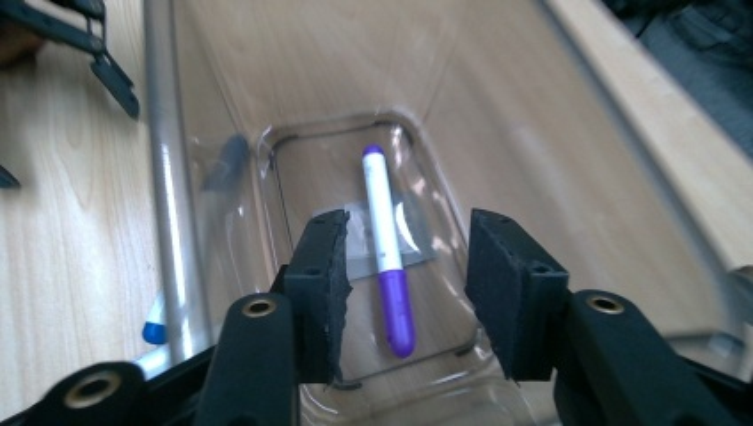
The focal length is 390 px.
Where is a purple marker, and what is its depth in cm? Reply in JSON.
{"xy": [393, 281], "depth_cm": 22.1}
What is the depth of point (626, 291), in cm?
25.2
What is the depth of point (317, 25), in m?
0.329
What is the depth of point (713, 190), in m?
0.297
